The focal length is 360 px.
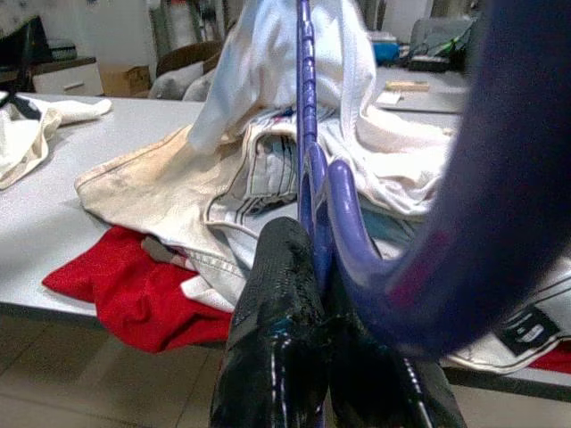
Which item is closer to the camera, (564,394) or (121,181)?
(564,394)

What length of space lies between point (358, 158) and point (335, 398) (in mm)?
232

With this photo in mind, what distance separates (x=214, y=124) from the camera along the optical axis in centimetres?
34.2

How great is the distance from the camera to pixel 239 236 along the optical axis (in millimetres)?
246

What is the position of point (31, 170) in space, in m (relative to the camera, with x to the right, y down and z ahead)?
(-0.320, -0.055, 0.450)

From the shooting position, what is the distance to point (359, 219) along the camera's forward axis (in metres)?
0.07

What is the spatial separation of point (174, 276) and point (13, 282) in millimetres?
125

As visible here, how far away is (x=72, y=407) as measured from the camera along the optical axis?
89.7cm

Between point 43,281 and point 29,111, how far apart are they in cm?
42.3

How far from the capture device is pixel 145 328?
0.774 feet

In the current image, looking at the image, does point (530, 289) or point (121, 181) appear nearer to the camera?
point (530, 289)

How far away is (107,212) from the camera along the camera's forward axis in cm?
33.4

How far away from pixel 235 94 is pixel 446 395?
0.31 metres

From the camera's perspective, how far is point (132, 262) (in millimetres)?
278

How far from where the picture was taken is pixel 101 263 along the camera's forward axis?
280 mm

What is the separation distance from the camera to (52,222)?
0.35 meters

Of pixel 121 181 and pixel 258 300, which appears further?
pixel 121 181

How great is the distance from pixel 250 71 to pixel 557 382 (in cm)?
31.4

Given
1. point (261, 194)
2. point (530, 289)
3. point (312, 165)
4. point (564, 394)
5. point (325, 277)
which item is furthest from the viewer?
point (261, 194)

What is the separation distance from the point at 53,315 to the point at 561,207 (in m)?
0.30

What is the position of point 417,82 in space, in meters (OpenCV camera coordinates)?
(0.399, -0.393, 1.060)

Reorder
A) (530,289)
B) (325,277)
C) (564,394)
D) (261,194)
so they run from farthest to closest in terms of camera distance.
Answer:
(261,194) → (564,394) → (325,277) → (530,289)

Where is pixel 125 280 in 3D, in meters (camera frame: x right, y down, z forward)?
(-0.119, 0.050, 0.268)
